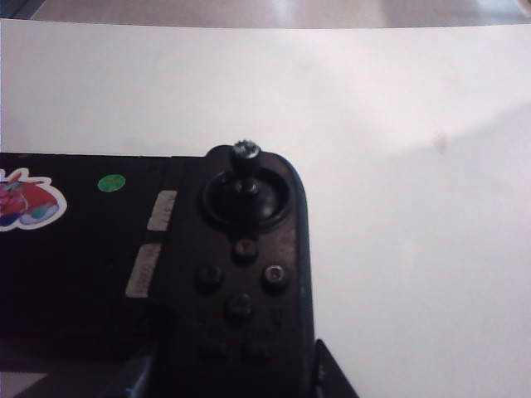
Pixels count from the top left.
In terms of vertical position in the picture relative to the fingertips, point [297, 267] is further up.
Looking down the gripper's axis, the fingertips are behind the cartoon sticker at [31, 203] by 6 centimeters.
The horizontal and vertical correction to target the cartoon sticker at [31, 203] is 8 centimeters left and 1 centimeter up.
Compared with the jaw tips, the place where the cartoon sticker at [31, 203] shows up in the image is higher.
